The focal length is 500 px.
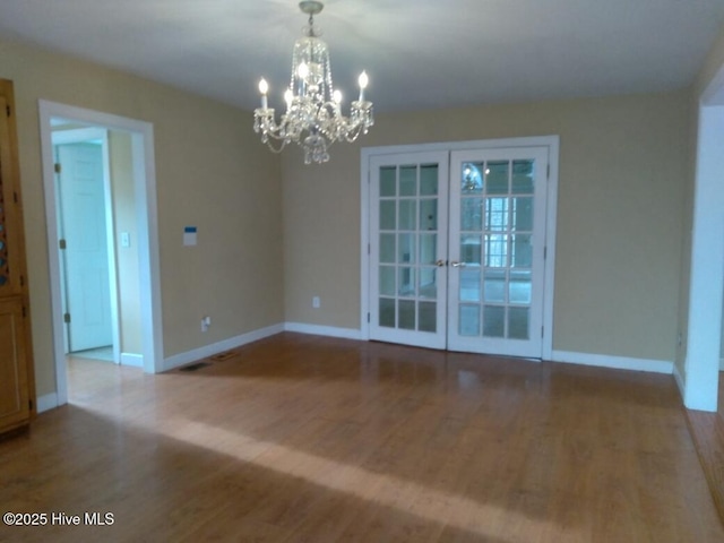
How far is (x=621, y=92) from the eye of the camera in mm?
4266

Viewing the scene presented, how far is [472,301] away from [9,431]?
3.85 meters

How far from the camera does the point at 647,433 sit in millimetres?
3143

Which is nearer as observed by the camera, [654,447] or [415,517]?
[415,517]

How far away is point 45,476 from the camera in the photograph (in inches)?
102

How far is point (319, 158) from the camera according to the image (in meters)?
3.21

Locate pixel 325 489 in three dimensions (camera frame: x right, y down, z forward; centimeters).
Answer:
(-18, 108, 249)

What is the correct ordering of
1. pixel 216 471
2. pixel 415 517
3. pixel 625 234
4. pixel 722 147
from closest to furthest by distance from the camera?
pixel 415 517 < pixel 216 471 < pixel 722 147 < pixel 625 234

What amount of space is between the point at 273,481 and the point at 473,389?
6.38 feet

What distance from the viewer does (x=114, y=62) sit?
3.63 meters

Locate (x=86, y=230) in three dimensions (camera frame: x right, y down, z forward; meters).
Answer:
(-2.82, -0.42, 5.14)

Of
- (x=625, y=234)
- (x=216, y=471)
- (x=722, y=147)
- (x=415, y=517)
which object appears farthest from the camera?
(x=625, y=234)

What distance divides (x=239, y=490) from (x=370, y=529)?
714 mm

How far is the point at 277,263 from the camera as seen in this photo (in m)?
5.87

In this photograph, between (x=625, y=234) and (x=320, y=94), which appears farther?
(x=625, y=234)

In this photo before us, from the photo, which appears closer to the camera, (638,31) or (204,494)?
(204,494)

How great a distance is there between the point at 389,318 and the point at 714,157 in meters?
3.21

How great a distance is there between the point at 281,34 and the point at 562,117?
110 inches

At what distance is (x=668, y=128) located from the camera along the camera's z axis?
4230 mm

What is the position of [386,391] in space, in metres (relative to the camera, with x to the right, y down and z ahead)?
(0.19, 0.94, 3.90)

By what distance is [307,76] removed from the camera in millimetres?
2748

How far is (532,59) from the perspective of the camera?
11.3ft

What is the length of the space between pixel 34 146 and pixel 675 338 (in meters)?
5.19
